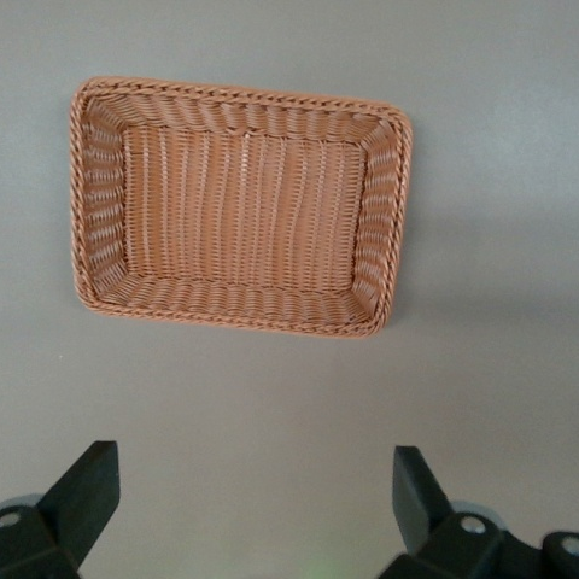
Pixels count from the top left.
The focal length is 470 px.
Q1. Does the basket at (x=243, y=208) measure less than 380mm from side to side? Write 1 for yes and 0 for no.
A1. 1

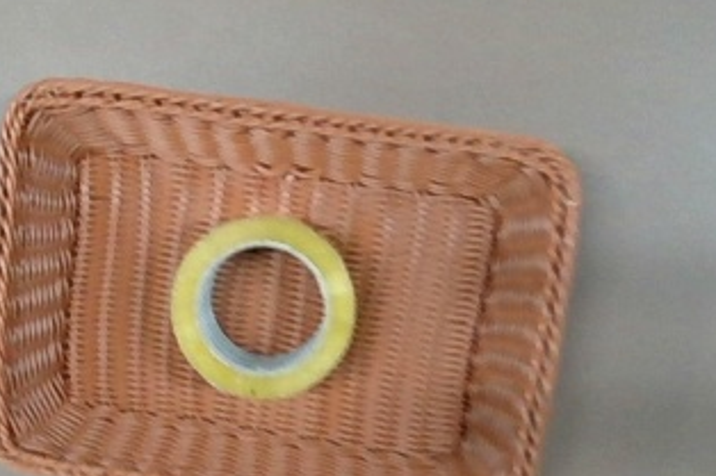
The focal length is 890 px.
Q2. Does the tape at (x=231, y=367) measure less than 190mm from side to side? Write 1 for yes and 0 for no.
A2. 1

